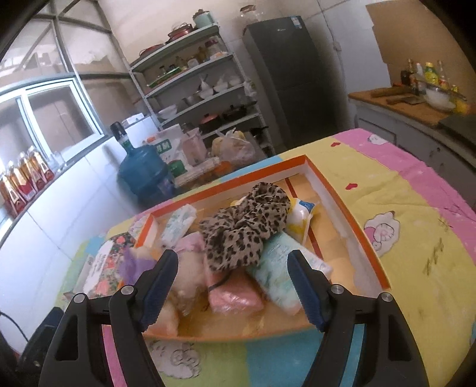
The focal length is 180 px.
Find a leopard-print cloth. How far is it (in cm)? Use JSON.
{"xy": [247, 226], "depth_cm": 16.2}
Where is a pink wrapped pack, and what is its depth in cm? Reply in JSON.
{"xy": [235, 298], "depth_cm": 14.0}
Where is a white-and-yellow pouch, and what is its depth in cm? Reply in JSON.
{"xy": [300, 216], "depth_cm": 17.9}
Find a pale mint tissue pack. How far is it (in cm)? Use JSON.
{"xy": [280, 268], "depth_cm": 14.3}
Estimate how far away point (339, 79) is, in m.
1.292
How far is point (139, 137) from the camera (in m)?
1.271
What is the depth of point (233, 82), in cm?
152.0
